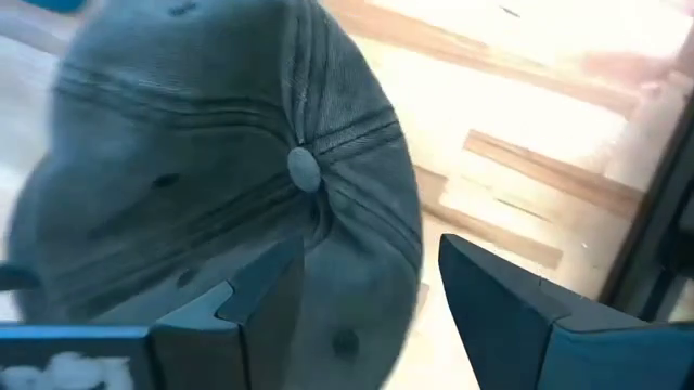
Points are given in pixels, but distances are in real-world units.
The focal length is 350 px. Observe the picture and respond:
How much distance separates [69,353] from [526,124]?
8.12 inches

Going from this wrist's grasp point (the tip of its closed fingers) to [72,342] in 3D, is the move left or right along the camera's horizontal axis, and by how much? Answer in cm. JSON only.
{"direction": "left", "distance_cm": 3.7}

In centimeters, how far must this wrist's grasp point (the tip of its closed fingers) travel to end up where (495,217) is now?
11.1

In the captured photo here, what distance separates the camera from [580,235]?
0.624 ft

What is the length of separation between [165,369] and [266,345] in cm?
3.5

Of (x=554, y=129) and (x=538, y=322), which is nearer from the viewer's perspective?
(x=538, y=322)

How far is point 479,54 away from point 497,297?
15.6 centimetres

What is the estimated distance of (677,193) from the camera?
0.551ft

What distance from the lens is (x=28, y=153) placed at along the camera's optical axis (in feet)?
0.706

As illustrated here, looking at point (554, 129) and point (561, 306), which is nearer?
point (561, 306)

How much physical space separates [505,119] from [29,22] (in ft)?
0.933

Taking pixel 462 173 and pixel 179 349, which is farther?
pixel 462 173

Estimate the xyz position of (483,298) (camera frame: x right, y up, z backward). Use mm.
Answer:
(32, -24, -81)

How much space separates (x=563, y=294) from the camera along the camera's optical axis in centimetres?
6.9

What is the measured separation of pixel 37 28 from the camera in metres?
0.210

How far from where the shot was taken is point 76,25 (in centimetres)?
20.7

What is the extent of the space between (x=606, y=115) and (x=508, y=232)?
80 millimetres

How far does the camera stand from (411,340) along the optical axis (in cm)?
20.2

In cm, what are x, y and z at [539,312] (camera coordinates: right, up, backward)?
(3.4, -2.1, -6.2)

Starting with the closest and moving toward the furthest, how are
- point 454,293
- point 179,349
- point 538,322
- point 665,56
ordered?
1. point 179,349
2. point 538,322
3. point 454,293
4. point 665,56

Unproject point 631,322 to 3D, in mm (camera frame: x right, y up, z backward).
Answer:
(48, -21, -58)

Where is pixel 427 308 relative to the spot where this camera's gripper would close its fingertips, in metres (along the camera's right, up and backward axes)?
(0.035, -0.045, -0.091)

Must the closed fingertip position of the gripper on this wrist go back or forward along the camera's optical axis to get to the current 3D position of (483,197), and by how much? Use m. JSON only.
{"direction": "forward", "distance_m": 0.085}

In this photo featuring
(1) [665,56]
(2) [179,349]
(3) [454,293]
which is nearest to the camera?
(2) [179,349]

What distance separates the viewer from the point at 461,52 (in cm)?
19.0

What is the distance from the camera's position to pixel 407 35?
192 millimetres
